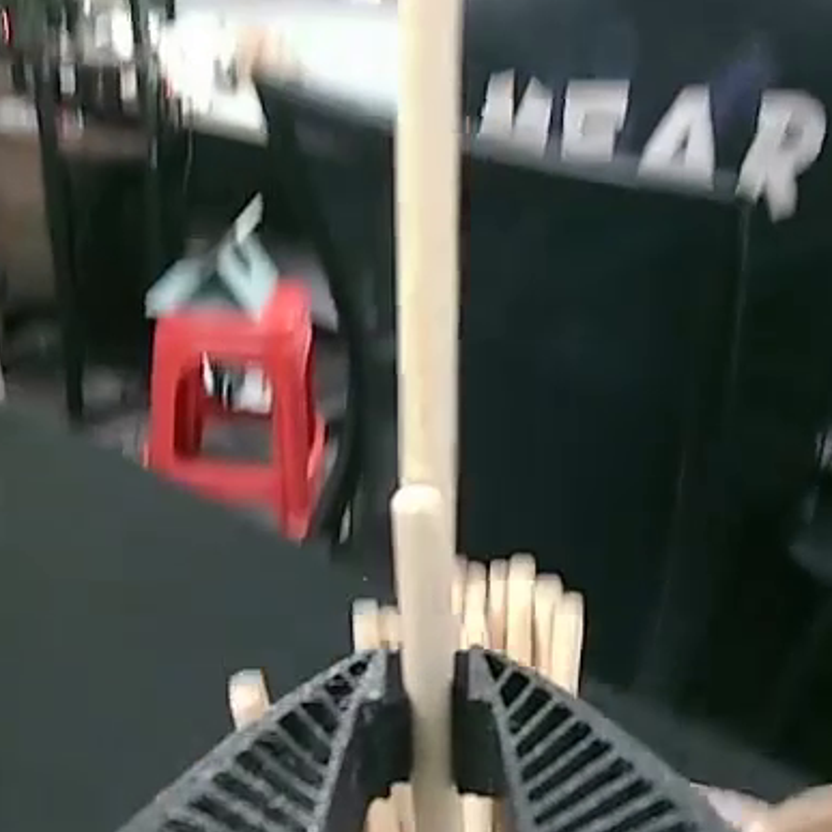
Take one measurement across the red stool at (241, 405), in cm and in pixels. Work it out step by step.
True span: about 23.1 cm
Edges: (151, 398), (316, 411)
Apparent span = sqrt((316 - 151)^2 + (411 - 398)^2) = 166 px
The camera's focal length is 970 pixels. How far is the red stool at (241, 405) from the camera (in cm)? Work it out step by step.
Depth = focal length * true span / apparent span = 970 * 23.1 / 166 = 135.0 cm
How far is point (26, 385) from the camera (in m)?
1.854
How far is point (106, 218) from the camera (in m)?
1.765
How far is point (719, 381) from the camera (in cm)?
59.3
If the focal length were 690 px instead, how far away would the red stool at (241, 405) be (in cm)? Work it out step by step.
Depth = focal length * true span / apparent span = 690 * 23.1 / 166 = 96.0 cm
